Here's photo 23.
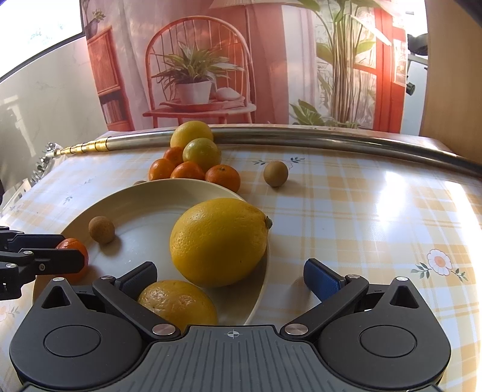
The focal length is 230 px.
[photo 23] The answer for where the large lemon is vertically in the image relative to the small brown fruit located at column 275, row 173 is down.
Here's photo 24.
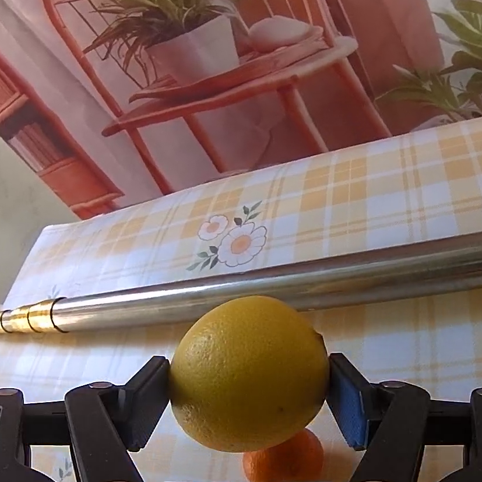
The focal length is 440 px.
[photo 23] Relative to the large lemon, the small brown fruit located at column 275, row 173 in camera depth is farther.
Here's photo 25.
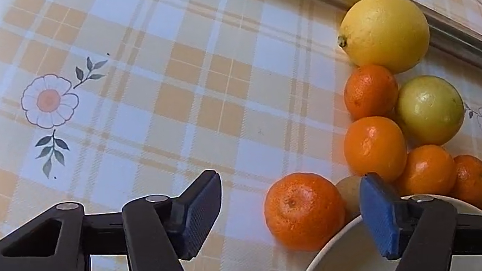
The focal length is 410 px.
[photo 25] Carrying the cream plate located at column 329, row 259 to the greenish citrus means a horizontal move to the right in the frame.
